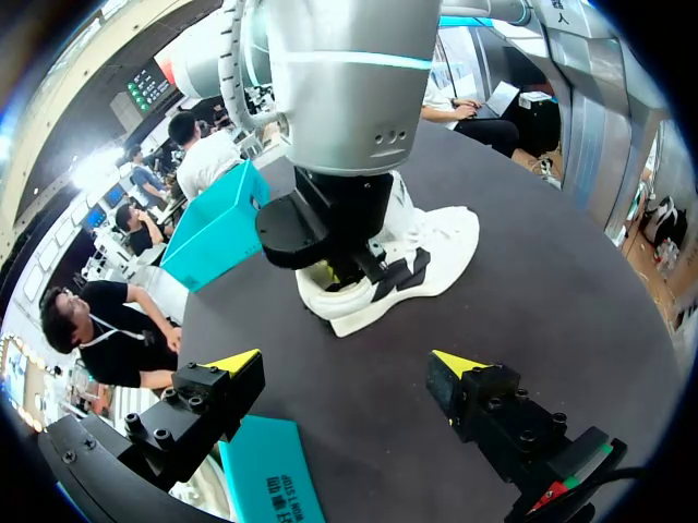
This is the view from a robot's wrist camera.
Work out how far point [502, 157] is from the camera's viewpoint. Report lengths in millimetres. 441 millimetres
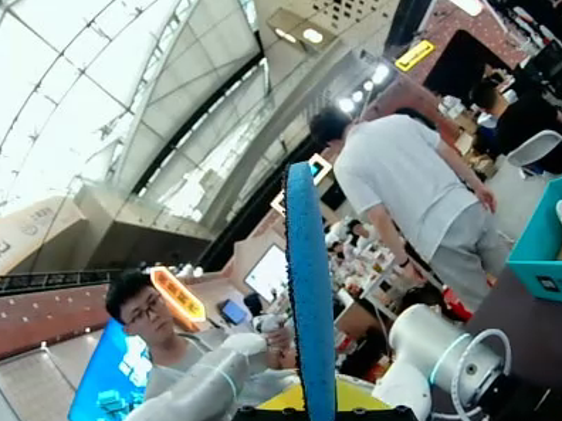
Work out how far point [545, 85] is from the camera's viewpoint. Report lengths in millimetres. 2262 millimetres
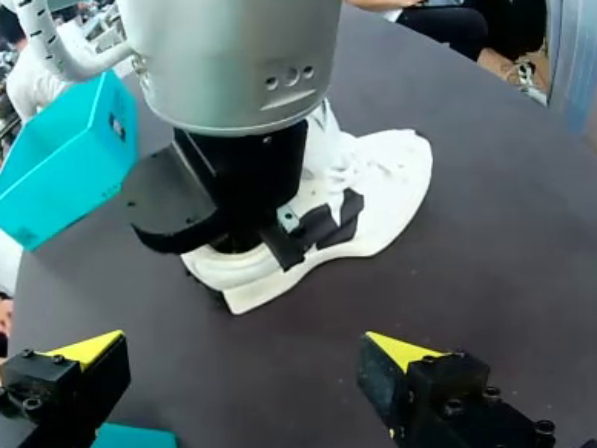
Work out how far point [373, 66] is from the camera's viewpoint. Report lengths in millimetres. 536 millimetres
